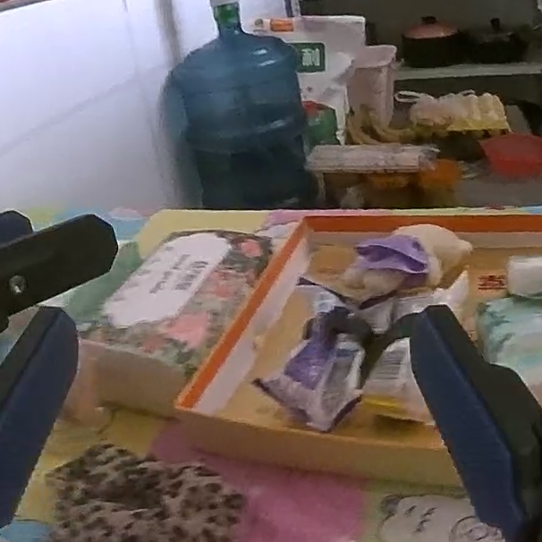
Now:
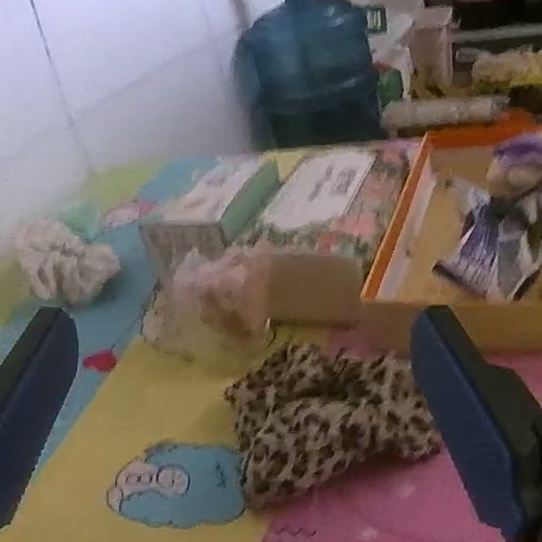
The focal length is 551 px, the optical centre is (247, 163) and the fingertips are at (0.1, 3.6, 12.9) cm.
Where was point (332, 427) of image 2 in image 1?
[115, 534]
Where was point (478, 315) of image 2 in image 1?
[290, 437]
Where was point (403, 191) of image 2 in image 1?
[256, 285]
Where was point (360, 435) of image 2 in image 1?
out of view
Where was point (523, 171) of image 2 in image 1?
[378, 277]
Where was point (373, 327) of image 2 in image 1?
[189, 432]
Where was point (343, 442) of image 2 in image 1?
out of view
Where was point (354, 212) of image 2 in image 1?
[189, 312]
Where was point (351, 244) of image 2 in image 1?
[175, 350]
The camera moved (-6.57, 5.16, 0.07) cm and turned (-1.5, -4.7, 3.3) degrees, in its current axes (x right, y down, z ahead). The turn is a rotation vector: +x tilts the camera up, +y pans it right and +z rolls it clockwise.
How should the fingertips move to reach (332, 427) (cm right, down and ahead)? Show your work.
Same point in image 1: (115, 534)
Lens distortion: too large to triangulate
Depth by eye ≈ 20.1 cm
Right of the camera ≈ 3.4 cm
Down from the camera ≈ 10.6 cm
From the fingertips = (right, down, depth) - fingertips = (3.4, 10.6, 20.1) - (0.1, 3.6, 12.9) = (3.3, 7.0, 7.2) cm
Between the fingers? no
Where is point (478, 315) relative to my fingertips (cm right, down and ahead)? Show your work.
Same point in image 1: (290, 437)
Lens distortion: too large to triangulate
Depth by eye ≈ 24.1 cm
Right of the camera ≈ 11.1 cm
Down from the camera ≈ 7.3 cm
From the fingertips = (right, down, depth) - fingertips = (11.1, 7.3, 24.1) - (0.1, 3.6, 12.9) = (11.0, 3.7, 11.2) cm
Between the fingers? no
